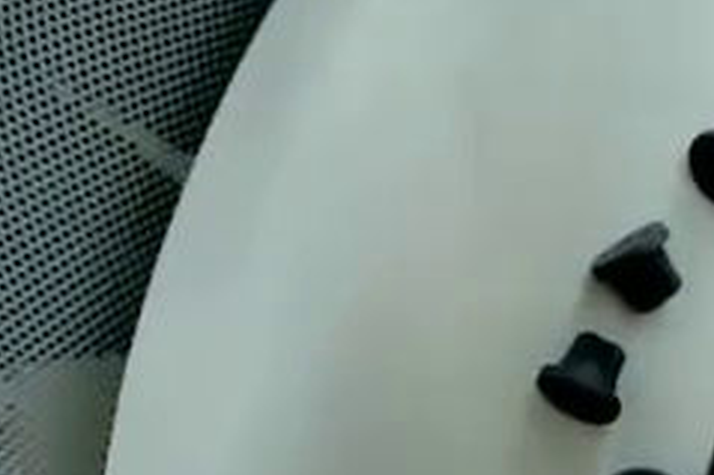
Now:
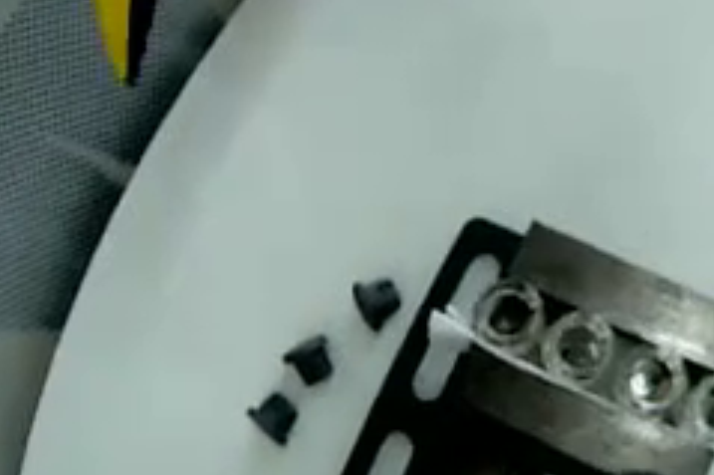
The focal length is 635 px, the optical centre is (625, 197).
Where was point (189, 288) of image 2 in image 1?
[373, 205]
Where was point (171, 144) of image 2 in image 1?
[305, 10]
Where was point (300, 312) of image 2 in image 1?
[592, 204]
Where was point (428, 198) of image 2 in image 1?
out of view
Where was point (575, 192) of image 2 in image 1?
out of view
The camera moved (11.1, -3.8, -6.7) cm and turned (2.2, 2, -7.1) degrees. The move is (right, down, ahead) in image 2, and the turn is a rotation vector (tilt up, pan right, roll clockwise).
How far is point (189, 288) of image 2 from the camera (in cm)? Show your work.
Match in image 1: (373, 205)
Lens distortion: too large to triangulate
Depth by eye ≈ 21.6 cm
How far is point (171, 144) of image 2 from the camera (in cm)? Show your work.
Match in image 1: (305, 10)
Lens distortion: too large to triangulate
Depth by eye ≈ 23.5 cm
